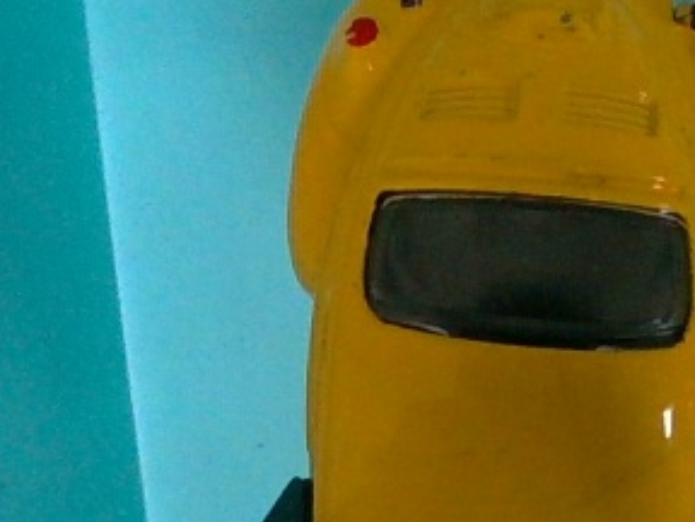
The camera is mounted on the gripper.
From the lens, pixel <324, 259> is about 86 mm away.
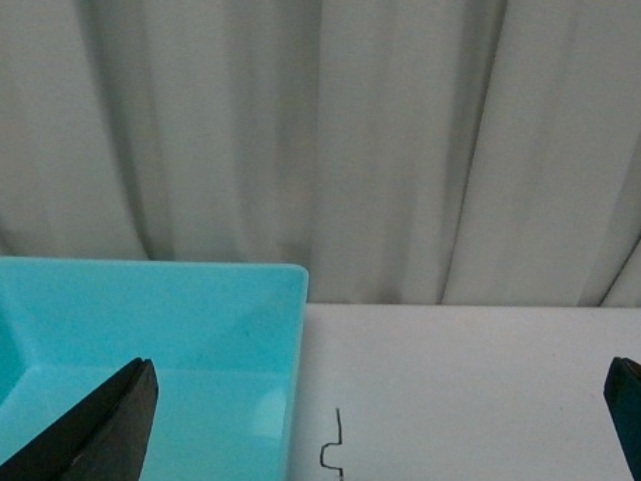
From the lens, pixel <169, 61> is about 407 mm away.
